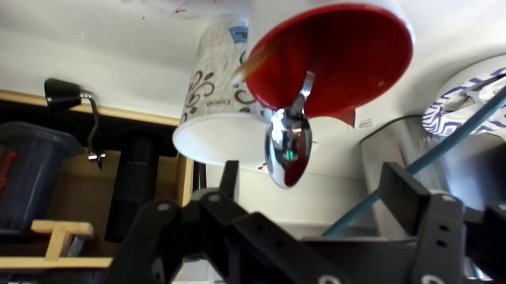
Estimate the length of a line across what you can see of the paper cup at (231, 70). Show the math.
Actual size ~ 12.7 cm
Edge pixels: (216, 164), (241, 18)
Size in the image = sqrt((241 - 216)**2 + (164 - 18)**2) = 148 px
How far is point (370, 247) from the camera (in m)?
0.092
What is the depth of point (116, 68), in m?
0.304
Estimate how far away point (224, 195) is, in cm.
12.1
